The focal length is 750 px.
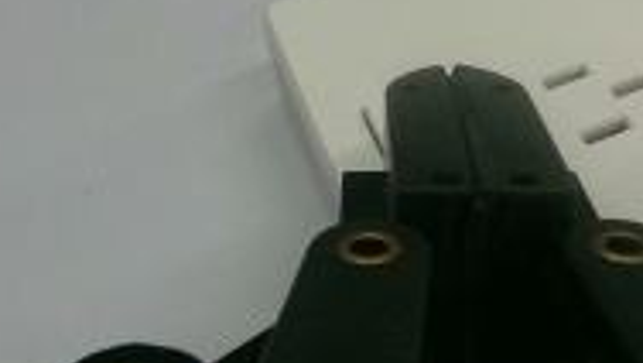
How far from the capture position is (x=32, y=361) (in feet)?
0.47

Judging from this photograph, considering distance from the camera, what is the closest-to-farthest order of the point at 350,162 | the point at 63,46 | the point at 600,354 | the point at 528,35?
the point at 600,354 < the point at 350,162 < the point at 528,35 < the point at 63,46

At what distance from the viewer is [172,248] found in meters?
0.15

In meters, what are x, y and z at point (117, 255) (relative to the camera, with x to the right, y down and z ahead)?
(-0.040, 0.015, 0.153)

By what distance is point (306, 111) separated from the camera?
136 millimetres

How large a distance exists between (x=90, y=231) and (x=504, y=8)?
94 mm

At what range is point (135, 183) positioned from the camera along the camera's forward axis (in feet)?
0.54

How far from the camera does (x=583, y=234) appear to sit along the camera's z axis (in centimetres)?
7.8

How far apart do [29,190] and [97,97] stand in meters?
0.03

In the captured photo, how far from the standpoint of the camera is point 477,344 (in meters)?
0.09

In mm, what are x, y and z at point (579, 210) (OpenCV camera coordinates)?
(30, 3, 85)

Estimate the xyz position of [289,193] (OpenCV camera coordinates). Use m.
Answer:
(-0.006, 0.002, 0.154)

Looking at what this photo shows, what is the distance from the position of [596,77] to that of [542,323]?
0.191 feet

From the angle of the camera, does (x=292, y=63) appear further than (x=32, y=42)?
No

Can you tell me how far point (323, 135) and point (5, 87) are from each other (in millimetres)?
103

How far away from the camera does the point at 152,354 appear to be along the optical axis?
0.07 metres

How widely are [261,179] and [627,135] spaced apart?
0.245ft

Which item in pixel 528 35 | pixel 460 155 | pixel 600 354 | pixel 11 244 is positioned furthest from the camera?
pixel 11 244

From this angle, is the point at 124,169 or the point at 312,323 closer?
the point at 312,323

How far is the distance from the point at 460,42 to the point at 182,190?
65 mm

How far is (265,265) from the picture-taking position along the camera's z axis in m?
0.14

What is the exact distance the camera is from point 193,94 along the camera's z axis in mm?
176

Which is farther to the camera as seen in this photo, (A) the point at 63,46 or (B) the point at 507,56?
(A) the point at 63,46
